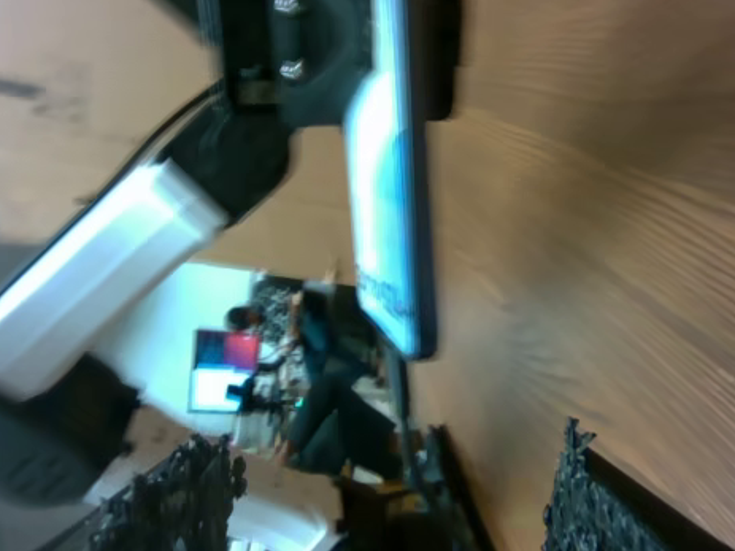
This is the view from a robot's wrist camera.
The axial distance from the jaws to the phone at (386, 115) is five centimetres.
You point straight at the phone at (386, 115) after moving zero centimetres to the left and six centimetres up.
